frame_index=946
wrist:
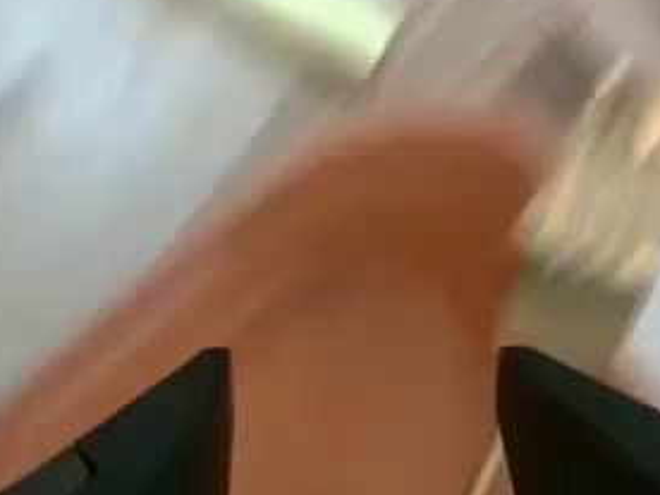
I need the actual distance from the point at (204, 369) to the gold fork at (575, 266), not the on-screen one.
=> 14.1 cm
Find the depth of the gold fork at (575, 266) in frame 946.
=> 21.1 cm
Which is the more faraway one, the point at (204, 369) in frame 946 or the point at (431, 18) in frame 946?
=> The point at (431, 18) in frame 946
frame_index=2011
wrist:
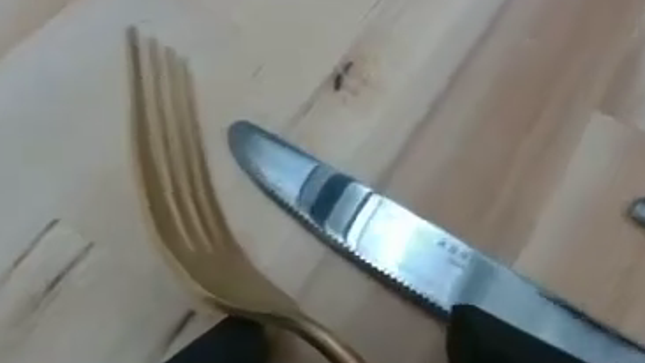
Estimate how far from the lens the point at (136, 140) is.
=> 11.3 cm
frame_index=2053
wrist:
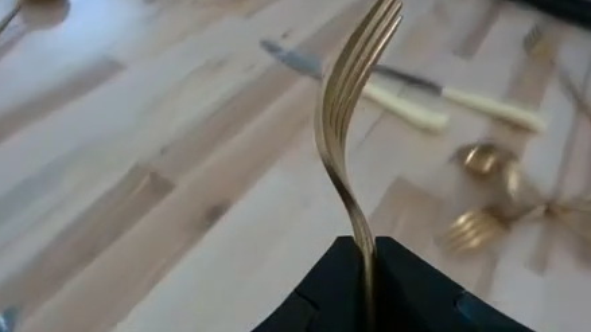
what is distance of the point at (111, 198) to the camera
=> 32.0 cm
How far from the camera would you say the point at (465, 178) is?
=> 37.5 cm
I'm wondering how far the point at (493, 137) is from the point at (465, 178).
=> 7.5 cm
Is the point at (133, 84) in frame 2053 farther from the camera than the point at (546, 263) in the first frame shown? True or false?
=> True
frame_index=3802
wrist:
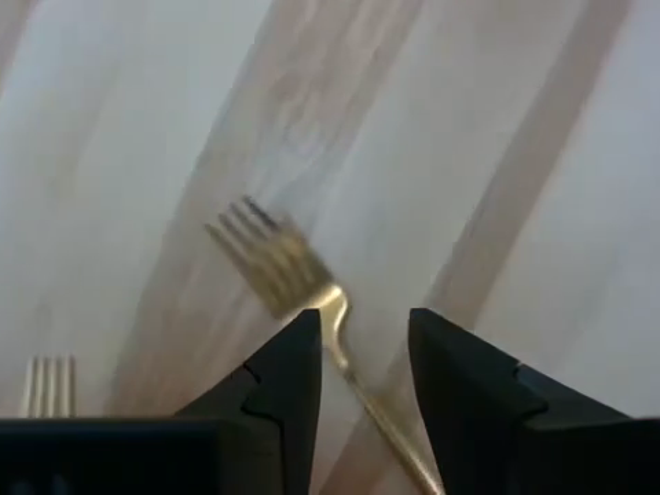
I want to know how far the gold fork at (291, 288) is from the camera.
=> 15.0 cm
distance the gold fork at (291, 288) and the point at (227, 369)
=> 3.7 cm
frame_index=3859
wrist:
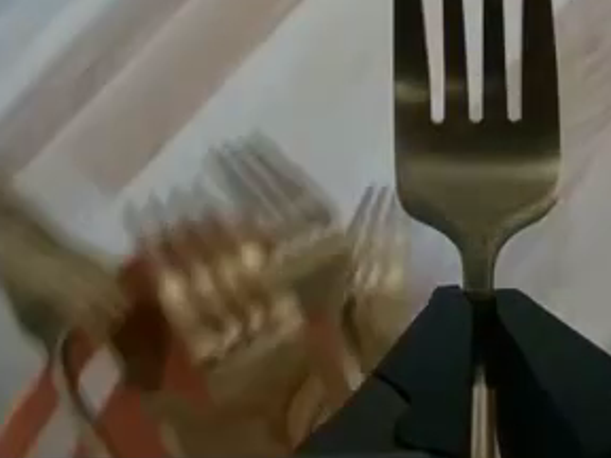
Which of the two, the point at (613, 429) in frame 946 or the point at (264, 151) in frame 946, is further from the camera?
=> The point at (264, 151) in frame 946
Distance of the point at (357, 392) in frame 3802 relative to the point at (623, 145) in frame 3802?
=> 11.1 cm
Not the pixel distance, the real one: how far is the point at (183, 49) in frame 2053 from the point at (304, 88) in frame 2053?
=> 13.1 cm
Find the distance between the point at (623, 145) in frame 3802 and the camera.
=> 13.2 cm
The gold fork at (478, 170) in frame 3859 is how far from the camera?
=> 11.1 cm
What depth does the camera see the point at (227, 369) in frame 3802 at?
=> 15.5 cm
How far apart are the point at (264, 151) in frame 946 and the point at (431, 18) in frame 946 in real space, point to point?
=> 5.9 cm
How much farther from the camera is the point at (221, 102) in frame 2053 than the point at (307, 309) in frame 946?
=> 20.7 cm
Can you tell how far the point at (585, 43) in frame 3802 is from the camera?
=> 13.4 cm
